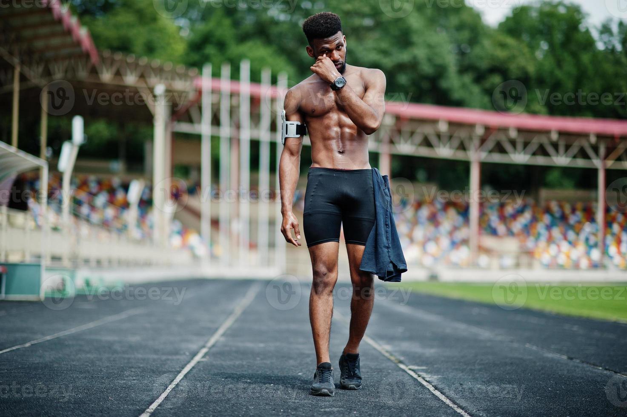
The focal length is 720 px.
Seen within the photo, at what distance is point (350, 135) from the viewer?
484cm

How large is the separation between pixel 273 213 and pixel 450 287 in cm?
1823

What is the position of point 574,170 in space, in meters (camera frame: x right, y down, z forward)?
(21.34, -3.11, 58.72)

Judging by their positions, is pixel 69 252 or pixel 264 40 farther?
pixel 264 40

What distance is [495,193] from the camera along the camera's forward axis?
53.9 meters

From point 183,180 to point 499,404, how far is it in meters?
46.1

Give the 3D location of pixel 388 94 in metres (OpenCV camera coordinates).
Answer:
(5.49, -8.38, 52.72)

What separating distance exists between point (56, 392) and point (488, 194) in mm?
50335

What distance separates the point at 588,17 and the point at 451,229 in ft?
84.7

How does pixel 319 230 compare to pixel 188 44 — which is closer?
pixel 319 230

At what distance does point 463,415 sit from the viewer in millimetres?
4031

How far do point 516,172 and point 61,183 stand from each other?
3701cm

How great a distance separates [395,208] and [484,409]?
4133 cm

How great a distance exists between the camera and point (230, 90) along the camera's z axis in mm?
36312

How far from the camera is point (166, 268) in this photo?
103 ft

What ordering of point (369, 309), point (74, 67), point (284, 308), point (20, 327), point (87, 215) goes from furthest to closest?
1. point (74, 67)
2. point (87, 215)
3. point (284, 308)
4. point (20, 327)
5. point (369, 309)

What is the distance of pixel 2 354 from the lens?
5.97m

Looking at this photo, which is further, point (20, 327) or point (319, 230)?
point (20, 327)

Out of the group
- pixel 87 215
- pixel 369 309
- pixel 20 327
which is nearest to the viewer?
pixel 369 309

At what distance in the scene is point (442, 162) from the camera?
5656 centimetres

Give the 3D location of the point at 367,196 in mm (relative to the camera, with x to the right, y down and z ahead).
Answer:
(359, -81, 4777)

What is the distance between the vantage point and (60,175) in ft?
123

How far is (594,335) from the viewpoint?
32.0 ft
